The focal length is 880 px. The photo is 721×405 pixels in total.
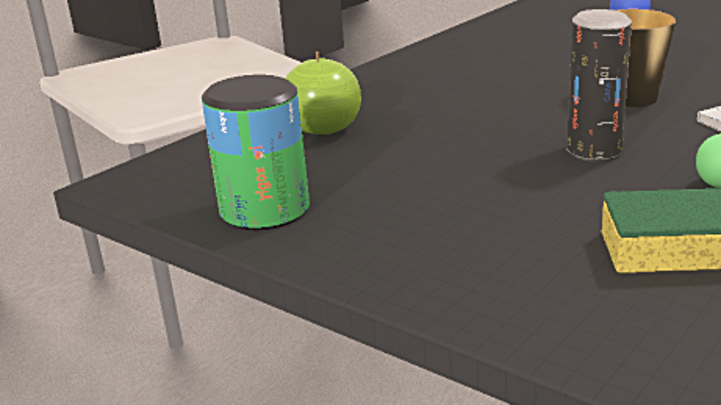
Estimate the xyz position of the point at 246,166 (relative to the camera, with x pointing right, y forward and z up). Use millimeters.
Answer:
(-87, 705, 28)

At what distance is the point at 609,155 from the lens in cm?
80.4

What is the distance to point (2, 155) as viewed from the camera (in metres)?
2.718

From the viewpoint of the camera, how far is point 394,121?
3.059 ft

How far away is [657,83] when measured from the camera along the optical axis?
0.923m

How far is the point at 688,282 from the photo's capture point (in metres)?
0.616

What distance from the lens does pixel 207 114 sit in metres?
0.704

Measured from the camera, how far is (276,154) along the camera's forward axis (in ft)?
2.314

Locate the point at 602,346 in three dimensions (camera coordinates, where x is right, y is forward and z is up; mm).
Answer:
(157, 558, -94)

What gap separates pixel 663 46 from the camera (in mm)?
897

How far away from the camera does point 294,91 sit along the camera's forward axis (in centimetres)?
71.1
